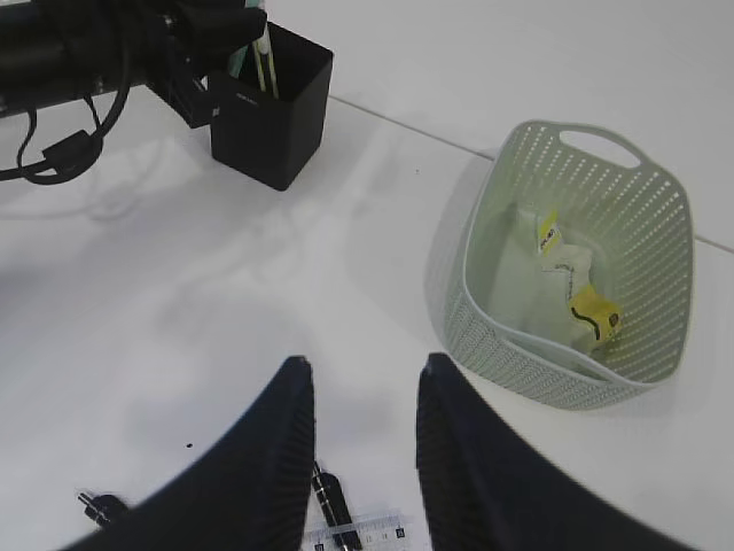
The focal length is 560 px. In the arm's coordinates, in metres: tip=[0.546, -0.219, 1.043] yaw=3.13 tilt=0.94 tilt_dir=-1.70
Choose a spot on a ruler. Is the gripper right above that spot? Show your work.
Ruler: at (385, 533)
Spot straight below the gripper: (289, 500)
Gap right in the image ≈ 0.059 m
Gap up in the image ≈ -0.019 m
Image right, in the arm's axes = (cos(yaw), sin(yaw)) = (cos(3.13), sin(3.13)) = (-1.000, 0.012)
Image up, in the arm's axes = (-sin(yaw), cos(yaw)) = (-0.012, -1.000)
Move = gap right * image right + gap up * image up = 0.059 * (-1.000, 0.012) + (-0.019) * (-0.012, -1.000) = (-0.059, 0.020) m
Target = tip + move = (0.546, -0.219) + (-0.059, 0.020) = (0.487, -0.199) m
Length of the move = sqrt((-0.059)^2 + 0.020^2) = 0.062 m
Lined up (within 0.02 m)? 0.062 >= 0.02, so no
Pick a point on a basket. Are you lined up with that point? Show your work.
Basket: at (627, 212)
Spot straight below the gripper: (289, 500)
Gap right in the image ≈ 0.273 m
Gap up in the image ≈ 0.223 m
Image right, in the arm's axes = (cos(yaw), sin(yaw)) = (cos(3.13), sin(3.13)) = (-1.000, 0.012)
Image up, in the arm's axes = (-sin(yaw), cos(yaw)) = (-0.012, -1.000)
Move = gap right * image right + gap up * image up = 0.273 * (-1.000, 0.012) + 0.223 * (-0.012, -1.000) = (-0.276, -0.220) m
Target = tip + move = (0.546, -0.219) + (-0.276, -0.220) = (0.270, -0.439) m
Length of the move = sqrt((-0.276)^2 + (-0.220)^2) = 0.353 m
Lined up (within 0.02 m)? 0.353 >= 0.02, so no
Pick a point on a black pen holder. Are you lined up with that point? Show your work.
Black pen holder: at (266, 137)
Spot straight below the gripper: (289, 500)
Gap right in the image ≈ -0.034 m
Gap up in the image ≈ 0.261 m
Image right, in the arm's axes = (cos(yaw), sin(yaw)) = (cos(3.13), sin(3.13)) = (-1.000, 0.012)
Image up, in the arm's axes = (-sin(yaw), cos(yaw)) = (-0.012, -1.000)
Move = gap right * image right + gap up * image up = -0.034 * (-1.000, 0.012) + 0.261 * (-0.012, -1.000) = (0.031, -0.261) m
Target = tip + move = (0.546, -0.219) + (0.031, -0.261) = (0.577, -0.480) m
Length of the move = sqrt(0.031^2 + (-0.261)^2) = 0.263 m
Lined up (within 0.02 m)? 0.263 >= 0.02, so no
